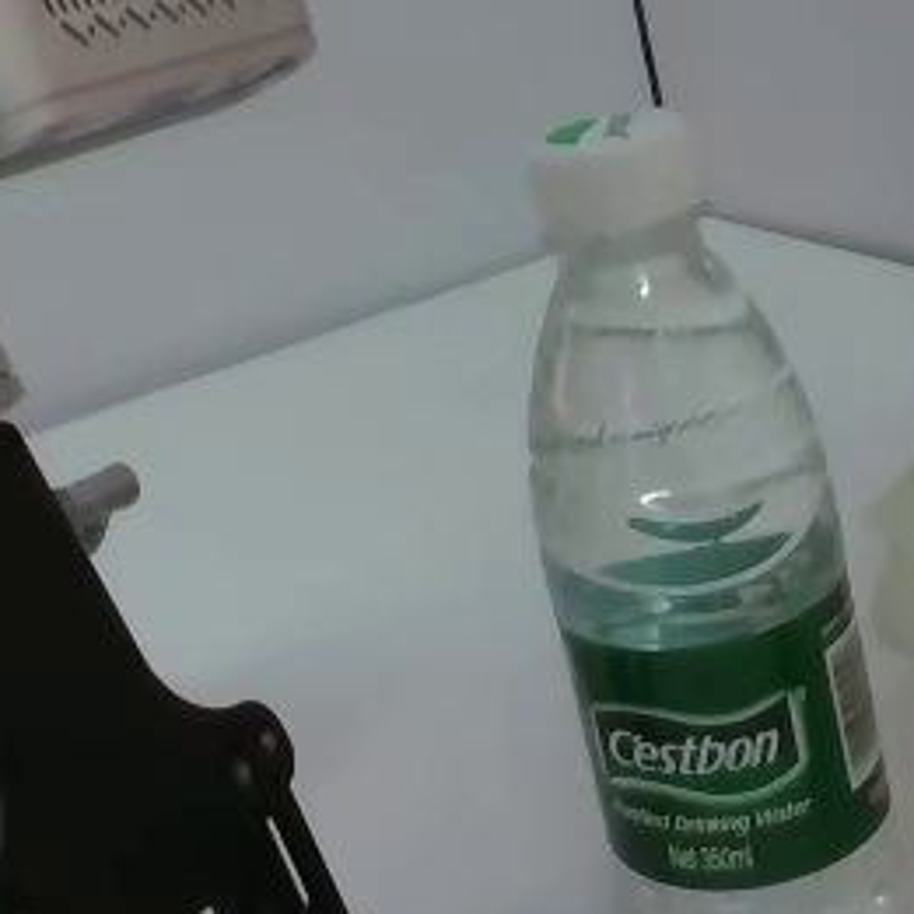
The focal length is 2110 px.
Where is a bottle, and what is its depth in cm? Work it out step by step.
Location: (705, 565)
Opposite edges: (552, 596), (841, 527)
Apparent size = √((841 − 552)² + (596 − 527)²) = 297 px
Real size ≈ 5.9 cm
Depth = focal length × real size / apparent size = 2110 × 5.9 / 297 = 41.9 cm
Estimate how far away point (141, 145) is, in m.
0.934
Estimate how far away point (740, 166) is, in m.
0.994
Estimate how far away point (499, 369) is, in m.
0.869
